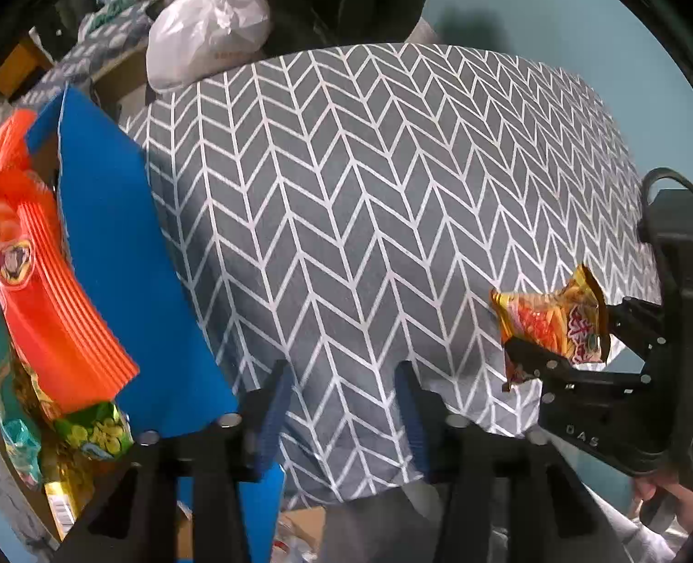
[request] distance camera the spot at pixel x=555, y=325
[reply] 143 mm
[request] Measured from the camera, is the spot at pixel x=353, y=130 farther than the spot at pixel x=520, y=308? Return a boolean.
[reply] true
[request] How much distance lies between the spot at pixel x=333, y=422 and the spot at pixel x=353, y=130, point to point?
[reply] 214 mm
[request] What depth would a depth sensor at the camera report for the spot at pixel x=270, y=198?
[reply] 185 mm
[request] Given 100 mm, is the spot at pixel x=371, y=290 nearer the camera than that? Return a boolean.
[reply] false
